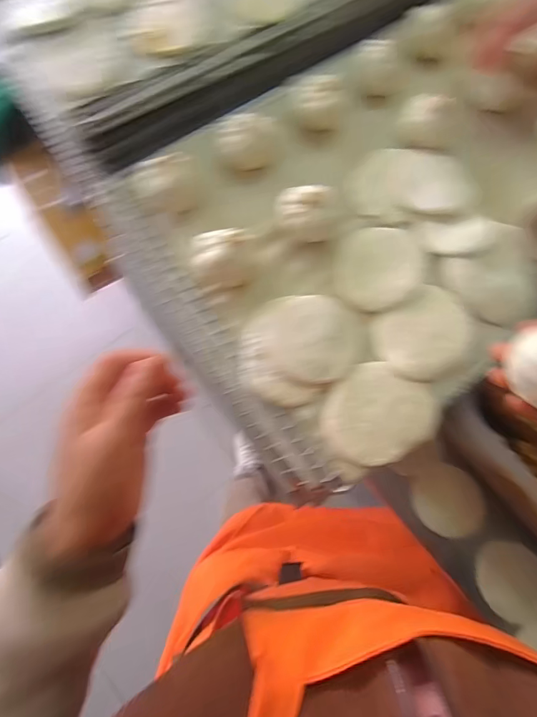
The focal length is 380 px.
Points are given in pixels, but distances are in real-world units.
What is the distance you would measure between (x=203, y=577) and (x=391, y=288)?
47.3cm

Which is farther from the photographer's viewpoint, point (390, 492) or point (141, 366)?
point (390, 492)

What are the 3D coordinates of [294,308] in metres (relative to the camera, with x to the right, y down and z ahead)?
(0.025, -0.047, 0.356)

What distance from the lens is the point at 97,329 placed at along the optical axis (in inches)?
60.78

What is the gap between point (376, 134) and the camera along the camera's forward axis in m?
0.428

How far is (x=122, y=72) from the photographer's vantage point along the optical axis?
1.266 ft

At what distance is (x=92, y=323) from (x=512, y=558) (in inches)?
59.34

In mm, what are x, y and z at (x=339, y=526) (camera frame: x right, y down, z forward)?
(123, 287, 671)

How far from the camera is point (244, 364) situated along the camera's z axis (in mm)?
360

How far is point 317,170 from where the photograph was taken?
1.355 feet

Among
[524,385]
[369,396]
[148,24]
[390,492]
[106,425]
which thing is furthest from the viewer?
[390,492]

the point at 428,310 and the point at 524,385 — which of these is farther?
the point at 428,310

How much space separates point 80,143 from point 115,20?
13.1 cm

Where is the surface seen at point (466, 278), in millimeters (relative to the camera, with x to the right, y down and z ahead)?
(201, -81, 384)

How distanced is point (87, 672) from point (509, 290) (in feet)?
1.540

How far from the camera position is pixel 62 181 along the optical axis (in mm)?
614

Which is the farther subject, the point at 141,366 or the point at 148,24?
the point at 148,24

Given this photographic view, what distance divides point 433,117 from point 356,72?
0.110m

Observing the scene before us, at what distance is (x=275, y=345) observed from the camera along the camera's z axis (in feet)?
1.165

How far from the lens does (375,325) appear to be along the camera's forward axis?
1.232 ft

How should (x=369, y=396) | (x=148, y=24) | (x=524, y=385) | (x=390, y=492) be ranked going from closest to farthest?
(x=524, y=385) → (x=369, y=396) → (x=148, y=24) → (x=390, y=492)

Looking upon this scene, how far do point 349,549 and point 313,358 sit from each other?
0.395 metres

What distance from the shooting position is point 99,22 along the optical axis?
39.0 cm
